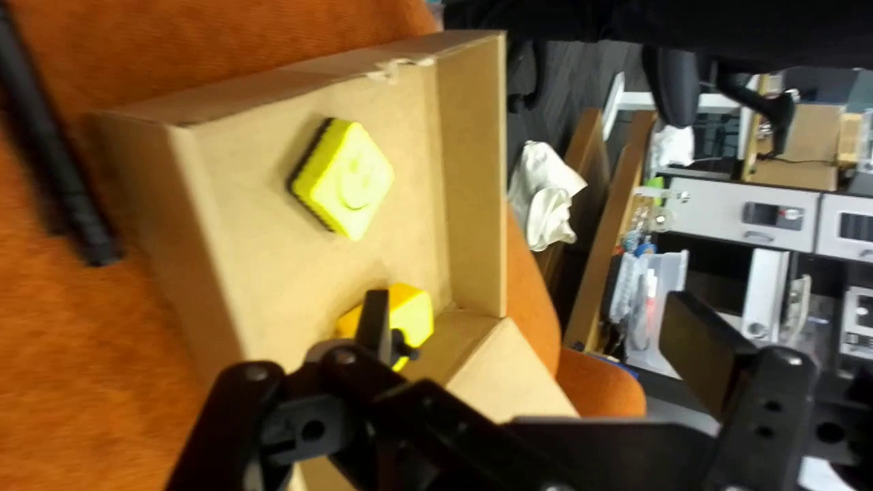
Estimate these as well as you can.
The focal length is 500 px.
### How much jaw opening does the yellow box at pixel 350,181 require?
About 5.3 cm.

### Find the distance between the cardboard box at pixel 470,170 and the camera.
About 38.6 cm.

